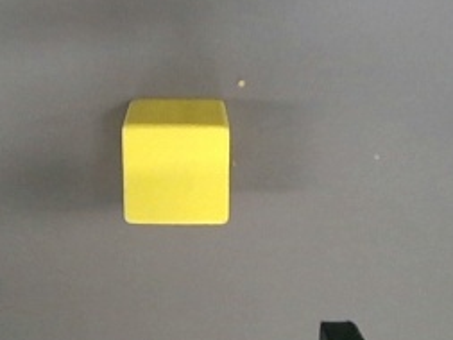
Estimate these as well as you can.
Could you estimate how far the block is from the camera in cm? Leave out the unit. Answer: 32.1
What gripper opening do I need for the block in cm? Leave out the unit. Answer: 5.0
